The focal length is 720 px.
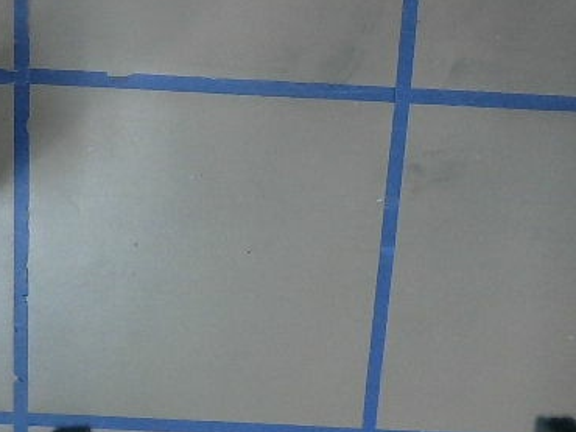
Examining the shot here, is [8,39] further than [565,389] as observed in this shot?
No

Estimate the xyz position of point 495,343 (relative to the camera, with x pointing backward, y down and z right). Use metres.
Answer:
(-0.508, 0.087, 0.143)

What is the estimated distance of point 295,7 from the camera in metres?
0.445

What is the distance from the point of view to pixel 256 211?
47.7cm

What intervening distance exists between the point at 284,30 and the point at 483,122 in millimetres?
142

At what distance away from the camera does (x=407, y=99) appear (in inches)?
18.20

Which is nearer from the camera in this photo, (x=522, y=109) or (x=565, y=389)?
(x=522, y=109)

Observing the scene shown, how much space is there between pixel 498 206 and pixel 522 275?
51 millimetres

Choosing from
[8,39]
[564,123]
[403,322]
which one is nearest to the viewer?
[8,39]

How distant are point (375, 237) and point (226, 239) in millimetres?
100

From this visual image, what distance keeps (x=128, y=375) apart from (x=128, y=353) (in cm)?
1.6

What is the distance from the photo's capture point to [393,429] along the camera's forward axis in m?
0.522

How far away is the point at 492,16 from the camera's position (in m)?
0.451

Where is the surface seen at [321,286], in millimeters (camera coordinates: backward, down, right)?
(-492, 47, 22)

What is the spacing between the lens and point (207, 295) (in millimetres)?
491

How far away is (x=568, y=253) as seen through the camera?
1.619 feet

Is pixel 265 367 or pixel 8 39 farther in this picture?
pixel 265 367

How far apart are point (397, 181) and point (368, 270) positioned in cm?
6.4

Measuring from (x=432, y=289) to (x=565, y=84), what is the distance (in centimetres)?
15.9

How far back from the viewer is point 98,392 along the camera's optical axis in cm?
50.6

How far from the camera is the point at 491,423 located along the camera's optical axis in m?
0.523

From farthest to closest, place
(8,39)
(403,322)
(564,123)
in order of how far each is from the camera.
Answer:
(403,322), (564,123), (8,39)

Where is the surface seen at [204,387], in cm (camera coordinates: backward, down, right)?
(-50.8, 11.9, -5.8)
